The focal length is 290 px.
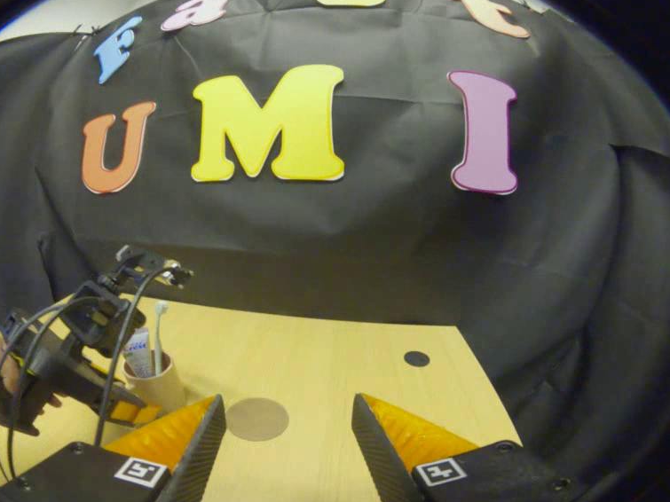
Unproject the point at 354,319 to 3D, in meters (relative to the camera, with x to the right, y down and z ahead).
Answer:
(0.051, 0.189, 0.676)

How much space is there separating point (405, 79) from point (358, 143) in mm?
217

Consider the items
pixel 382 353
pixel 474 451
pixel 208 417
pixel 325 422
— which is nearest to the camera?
pixel 474 451

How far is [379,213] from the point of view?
0.571 meters

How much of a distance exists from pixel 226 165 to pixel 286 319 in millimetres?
453

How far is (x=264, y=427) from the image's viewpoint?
341mm

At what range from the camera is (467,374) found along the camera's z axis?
47.9 centimetres

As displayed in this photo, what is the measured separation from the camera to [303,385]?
0.450 m

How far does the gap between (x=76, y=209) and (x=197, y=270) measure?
1.924 feet

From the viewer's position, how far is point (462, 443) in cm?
8.1

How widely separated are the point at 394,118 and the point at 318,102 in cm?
16.7

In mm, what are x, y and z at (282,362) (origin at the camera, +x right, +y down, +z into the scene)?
(-98, 247, 510)

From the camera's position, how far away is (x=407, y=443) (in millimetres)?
86

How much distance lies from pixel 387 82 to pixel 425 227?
1.224 ft

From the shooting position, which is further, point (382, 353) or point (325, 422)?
point (382, 353)

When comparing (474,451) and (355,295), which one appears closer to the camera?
(474,451)

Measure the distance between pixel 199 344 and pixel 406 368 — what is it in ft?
1.458

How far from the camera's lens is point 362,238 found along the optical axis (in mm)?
594

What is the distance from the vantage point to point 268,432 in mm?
333

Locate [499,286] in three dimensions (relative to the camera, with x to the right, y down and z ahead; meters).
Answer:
(0.389, 0.083, 0.581)

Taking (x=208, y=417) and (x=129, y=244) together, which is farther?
(x=129, y=244)

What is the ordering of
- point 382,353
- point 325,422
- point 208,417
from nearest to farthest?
1. point 208,417
2. point 325,422
3. point 382,353

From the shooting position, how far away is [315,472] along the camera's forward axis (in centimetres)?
26.6
